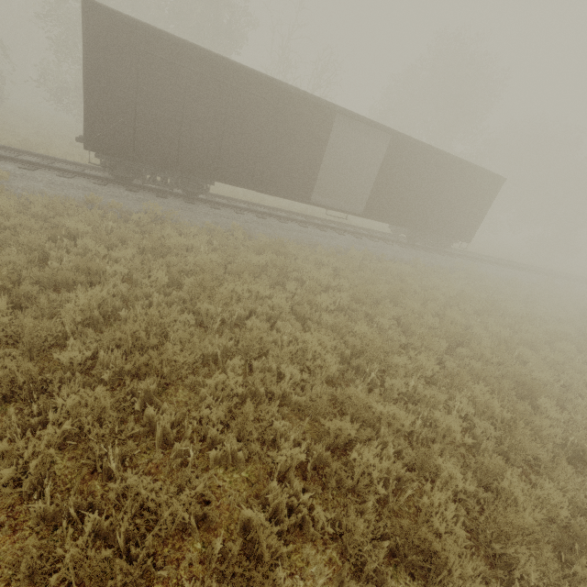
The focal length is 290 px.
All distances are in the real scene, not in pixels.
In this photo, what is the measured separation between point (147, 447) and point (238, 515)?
132cm

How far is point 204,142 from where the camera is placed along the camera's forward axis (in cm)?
1008

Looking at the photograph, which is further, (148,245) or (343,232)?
(343,232)

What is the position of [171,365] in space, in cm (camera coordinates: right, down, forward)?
(-177, 105, 428)

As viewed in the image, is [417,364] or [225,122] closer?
[417,364]

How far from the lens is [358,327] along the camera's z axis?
669 cm

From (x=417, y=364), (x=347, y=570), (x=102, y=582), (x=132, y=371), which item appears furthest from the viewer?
(x=417, y=364)

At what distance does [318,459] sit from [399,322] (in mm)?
5878

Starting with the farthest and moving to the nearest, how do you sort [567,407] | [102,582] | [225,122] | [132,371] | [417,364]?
[225,122] → [567,407] → [417,364] → [132,371] → [102,582]

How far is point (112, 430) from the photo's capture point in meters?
3.33

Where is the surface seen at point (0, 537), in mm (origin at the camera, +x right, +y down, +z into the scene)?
(-2500, 2077, 2504)

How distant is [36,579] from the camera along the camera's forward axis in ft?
7.56

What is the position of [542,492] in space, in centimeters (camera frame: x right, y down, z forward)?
(331, 265, 390)

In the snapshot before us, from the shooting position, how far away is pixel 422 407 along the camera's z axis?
5.20 meters

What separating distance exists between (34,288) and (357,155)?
15093 millimetres

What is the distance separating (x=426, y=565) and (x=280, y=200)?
813 inches

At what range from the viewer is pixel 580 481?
4.89 m

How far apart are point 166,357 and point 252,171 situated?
884 cm

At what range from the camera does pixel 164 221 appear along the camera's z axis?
32.3 ft

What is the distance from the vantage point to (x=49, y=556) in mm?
2273

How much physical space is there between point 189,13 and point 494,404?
93.1 feet

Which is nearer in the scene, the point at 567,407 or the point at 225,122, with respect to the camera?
the point at 567,407

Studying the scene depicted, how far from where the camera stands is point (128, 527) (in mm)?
2549
